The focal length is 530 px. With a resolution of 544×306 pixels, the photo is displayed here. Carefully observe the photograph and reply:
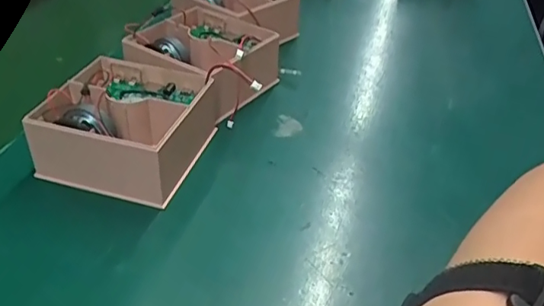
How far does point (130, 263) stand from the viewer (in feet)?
1.072

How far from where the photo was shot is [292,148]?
422 mm

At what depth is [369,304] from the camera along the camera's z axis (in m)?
0.311

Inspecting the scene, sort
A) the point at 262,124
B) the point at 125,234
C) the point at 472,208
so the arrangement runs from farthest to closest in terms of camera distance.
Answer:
the point at 262,124
the point at 472,208
the point at 125,234

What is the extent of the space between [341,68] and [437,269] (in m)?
0.281

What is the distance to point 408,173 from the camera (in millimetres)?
403

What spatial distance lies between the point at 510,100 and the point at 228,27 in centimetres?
34.5

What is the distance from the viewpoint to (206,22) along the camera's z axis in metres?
0.524

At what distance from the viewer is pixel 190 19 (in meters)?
0.535

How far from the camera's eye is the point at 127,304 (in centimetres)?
30.1

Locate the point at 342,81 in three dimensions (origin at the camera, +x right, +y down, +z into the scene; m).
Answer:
(0.072, -0.073, 0.543)

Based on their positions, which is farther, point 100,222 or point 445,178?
point 445,178

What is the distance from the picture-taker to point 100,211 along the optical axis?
14.23 inches

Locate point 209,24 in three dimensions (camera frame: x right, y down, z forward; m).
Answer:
(-0.061, -0.126, 0.523)

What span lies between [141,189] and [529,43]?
1.597 ft

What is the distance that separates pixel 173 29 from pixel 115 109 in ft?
0.455

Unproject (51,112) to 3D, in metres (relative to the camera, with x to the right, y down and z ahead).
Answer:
(-0.153, -0.028, 0.369)

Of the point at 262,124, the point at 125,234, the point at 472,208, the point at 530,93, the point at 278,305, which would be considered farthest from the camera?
the point at 530,93

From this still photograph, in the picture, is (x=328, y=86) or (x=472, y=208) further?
(x=328, y=86)

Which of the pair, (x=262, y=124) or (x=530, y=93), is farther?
(x=530, y=93)

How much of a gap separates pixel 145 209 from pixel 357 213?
0.475ft

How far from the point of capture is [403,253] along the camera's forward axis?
34.6 cm

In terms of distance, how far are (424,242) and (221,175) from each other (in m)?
0.149
